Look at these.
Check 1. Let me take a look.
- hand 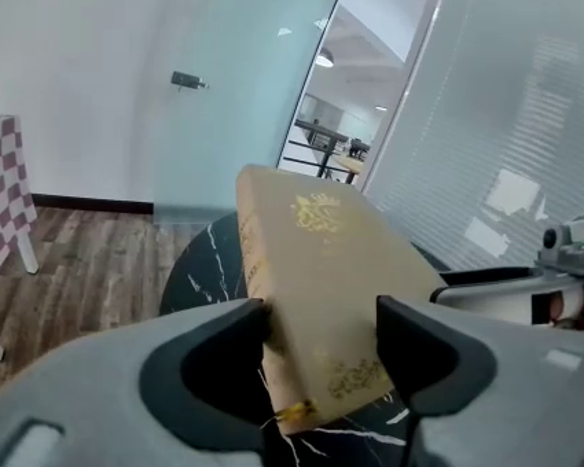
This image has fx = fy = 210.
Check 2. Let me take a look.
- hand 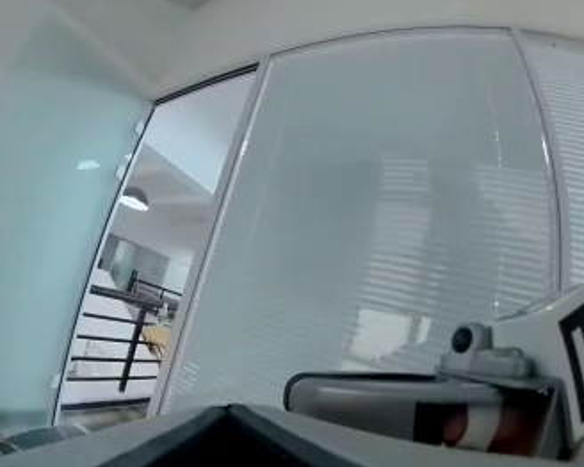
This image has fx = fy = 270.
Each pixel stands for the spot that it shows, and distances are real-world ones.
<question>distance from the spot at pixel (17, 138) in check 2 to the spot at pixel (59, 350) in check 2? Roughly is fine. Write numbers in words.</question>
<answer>one thousand two hundred fifty-four millimetres</answer>
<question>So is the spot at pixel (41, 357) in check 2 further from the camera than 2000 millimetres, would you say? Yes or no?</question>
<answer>no</answer>
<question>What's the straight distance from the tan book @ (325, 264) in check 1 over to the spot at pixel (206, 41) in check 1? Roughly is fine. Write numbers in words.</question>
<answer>one thousand five hundred nine millimetres</answer>
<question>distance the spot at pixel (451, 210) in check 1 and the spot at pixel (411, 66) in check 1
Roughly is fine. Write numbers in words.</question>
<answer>six hundred fifty-eight millimetres</answer>
